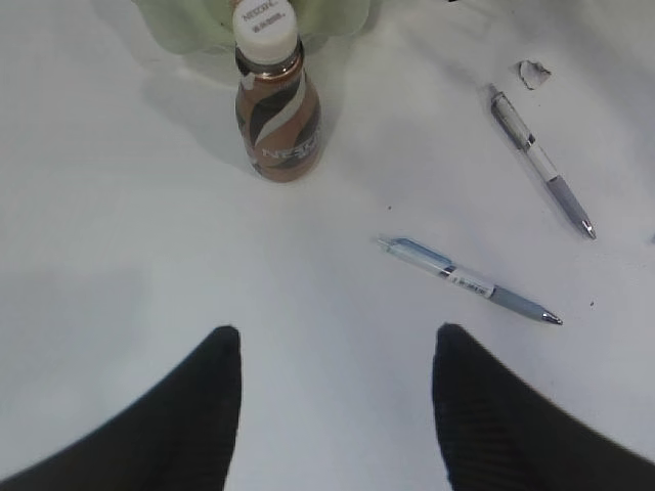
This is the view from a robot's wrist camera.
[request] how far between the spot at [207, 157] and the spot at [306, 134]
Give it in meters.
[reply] Estimated: 0.111m.
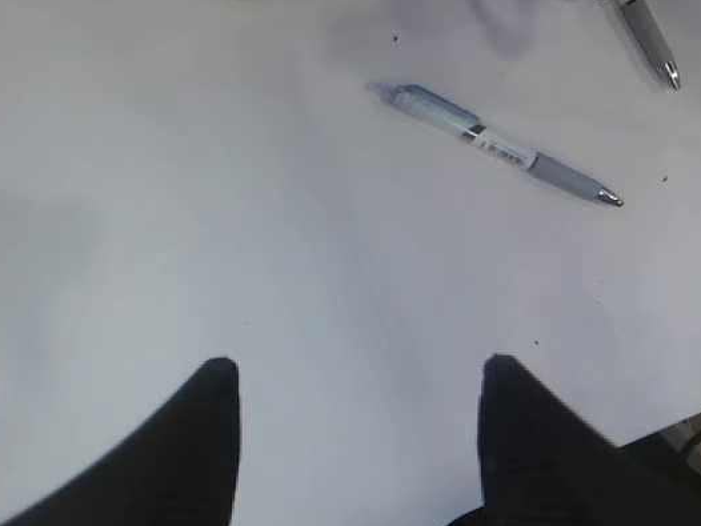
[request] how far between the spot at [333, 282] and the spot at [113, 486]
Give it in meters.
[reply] Estimated: 0.270m.
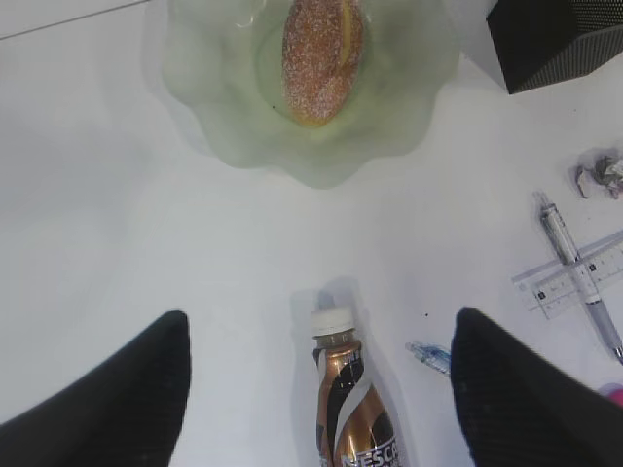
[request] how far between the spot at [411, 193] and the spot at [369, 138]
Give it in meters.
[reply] Estimated: 0.060m.
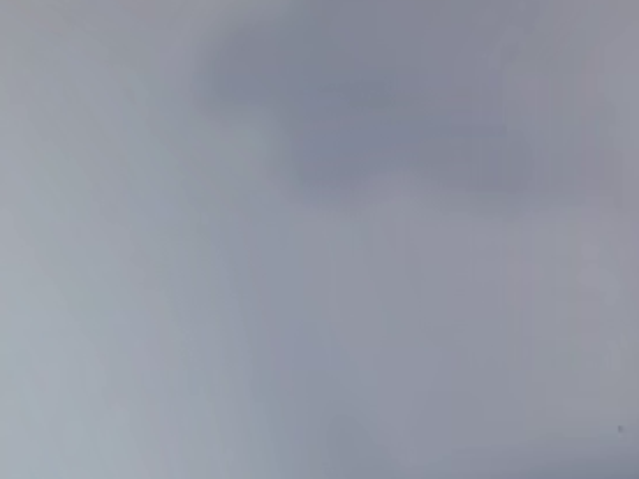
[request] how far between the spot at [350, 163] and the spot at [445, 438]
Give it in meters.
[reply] Estimated: 0.080m.
